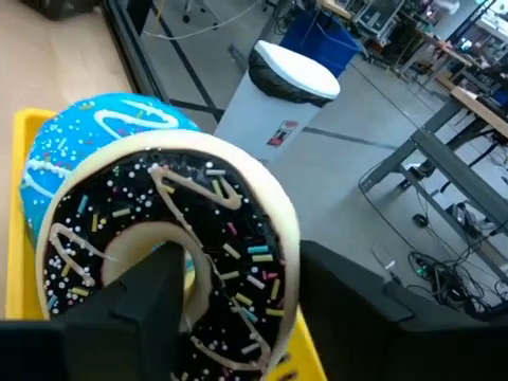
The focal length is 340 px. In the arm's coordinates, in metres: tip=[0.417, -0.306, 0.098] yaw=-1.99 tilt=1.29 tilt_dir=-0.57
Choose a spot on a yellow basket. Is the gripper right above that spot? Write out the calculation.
Yellow basket: pixel (28, 120)
Going straight down, the gripper lands at: (238, 250)
Gap right in the image ≈ -0.085 m
Gap up in the image ≈ 0.062 m
Image right, in the arm's axes = (cos(yaw), sin(yaw)) = (cos(-1.99), sin(-1.99)) = (-0.407, -0.913)
Image up, in the arm's axes = (-sin(yaw), cos(yaw)) = (0.913, -0.407)
Move = gap right · image right + gap up · image up = -0.085 · (-0.407, -0.913) + 0.062 · (0.913, -0.407) = (0.091, 0.052) m
Target = tip + move = (0.417, -0.306) + (0.091, 0.052) = (0.508, -0.254) m
Distance to move = √(0.091² + 0.052²) = 0.105 m
Lined up (within 0.02 m)? 0.105 ≥ 0.02, so no
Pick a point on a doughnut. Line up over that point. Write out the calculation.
Doughnut: pixel (171, 186)
Going straight down, the gripper lands at: (238, 250)
Gap right in the image ≈ -0.030 m
Gap up in the image ≈ -0.004 m
Image right, in the arm's axes = (cos(yaw), sin(yaw)) = (cos(-1.99), sin(-1.99)) = (-0.407, -0.913)
Image up, in the arm's axes = (-sin(yaw), cos(yaw)) = (0.913, -0.407)
Move = gap right · image right + gap up · image up = -0.030 · (-0.407, -0.913) + (-0.004) · (0.913, -0.407) = (0.009, 0.029) m
Target = tip + move = (0.417, -0.306) + (0.009, 0.029) = (0.426, -0.277) m
Distance to move = √(0.009² + 0.029²) = 0.030 m
Lined up already (within 0.02 m)? 0.030 ≥ 0.02, so no
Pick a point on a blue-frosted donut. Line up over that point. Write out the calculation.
Blue-frosted donut: pixel (110, 116)
Going straight down, the gripper lands at: (238, 250)
Gap right in the image ≈ -0.052 m
Gap up in the image ≈ 0.046 m
Image right, in the arm's axes = (cos(yaw), sin(yaw)) = (cos(-1.99), sin(-1.99)) = (-0.407, -0.913)
Image up, in the arm's axes = (-sin(yaw), cos(yaw)) = (0.913, -0.407)
Move = gap right · image right + gap up · image up = -0.052 · (-0.407, -0.913) + 0.046 · (0.913, -0.407) = (0.063, 0.029) m
Target = tip + move = (0.417, -0.306) + (0.063, 0.029) = (0.480, -0.277) m
Distance to move = √(0.063² + 0.029²) = 0.069 m
Lined up already (within 0.02 m)? 0.069 ≥ 0.02, so no
